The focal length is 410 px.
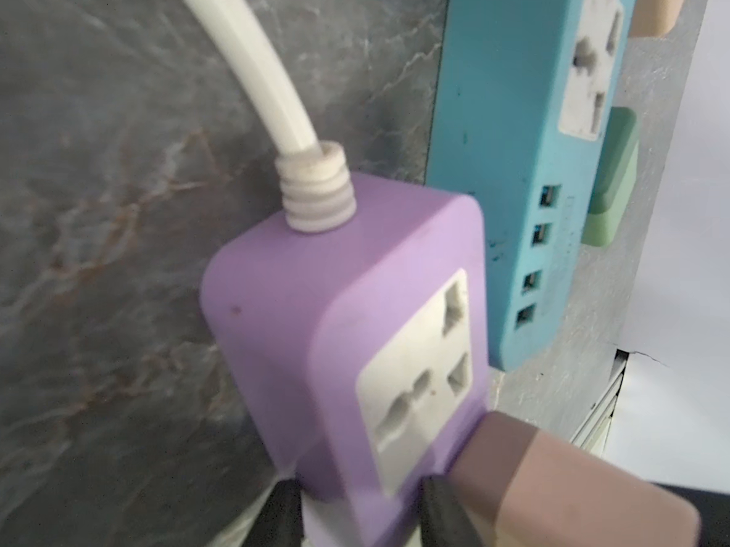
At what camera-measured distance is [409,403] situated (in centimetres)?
8.1

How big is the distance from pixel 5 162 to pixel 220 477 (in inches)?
2.73

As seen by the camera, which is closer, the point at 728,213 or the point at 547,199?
the point at 547,199

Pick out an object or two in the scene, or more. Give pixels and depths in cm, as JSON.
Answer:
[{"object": "plug", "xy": [573, 518], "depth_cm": 8.8}]

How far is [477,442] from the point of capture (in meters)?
0.103

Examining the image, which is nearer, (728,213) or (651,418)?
(728,213)

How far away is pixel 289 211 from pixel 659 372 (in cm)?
59.2

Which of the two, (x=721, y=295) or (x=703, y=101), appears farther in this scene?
(x=721, y=295)

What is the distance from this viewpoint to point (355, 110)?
0.307 feet

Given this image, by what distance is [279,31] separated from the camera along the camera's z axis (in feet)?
0.247

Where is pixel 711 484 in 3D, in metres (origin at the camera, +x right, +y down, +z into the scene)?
(0.426, 0.243, 0.532)

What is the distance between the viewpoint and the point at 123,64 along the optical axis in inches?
2.30

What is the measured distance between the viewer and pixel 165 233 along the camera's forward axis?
69mm

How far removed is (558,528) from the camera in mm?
87

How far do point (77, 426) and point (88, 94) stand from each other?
0.048 meters

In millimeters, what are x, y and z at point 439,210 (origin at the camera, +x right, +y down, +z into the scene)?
(13, -10, 74)

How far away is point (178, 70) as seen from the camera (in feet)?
0.210

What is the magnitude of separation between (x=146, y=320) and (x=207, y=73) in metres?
0.040
